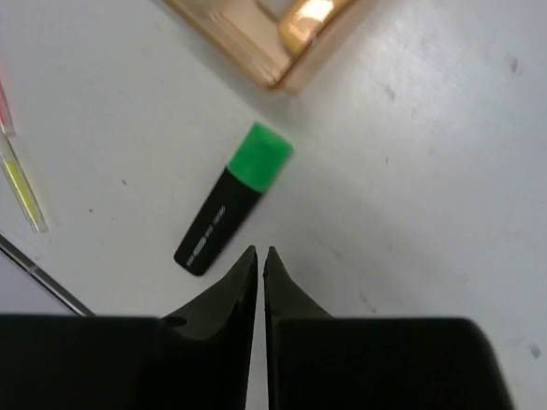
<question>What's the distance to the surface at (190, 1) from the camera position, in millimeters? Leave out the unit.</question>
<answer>216</answer>
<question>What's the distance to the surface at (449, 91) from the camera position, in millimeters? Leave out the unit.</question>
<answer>195</answer>
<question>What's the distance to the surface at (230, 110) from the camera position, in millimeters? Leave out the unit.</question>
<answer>223</answer>
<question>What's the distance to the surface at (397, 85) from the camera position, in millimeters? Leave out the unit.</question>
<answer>200</answer>
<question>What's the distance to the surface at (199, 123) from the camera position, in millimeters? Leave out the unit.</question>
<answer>229</answer>
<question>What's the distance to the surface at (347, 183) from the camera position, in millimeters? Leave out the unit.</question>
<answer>215</answer>
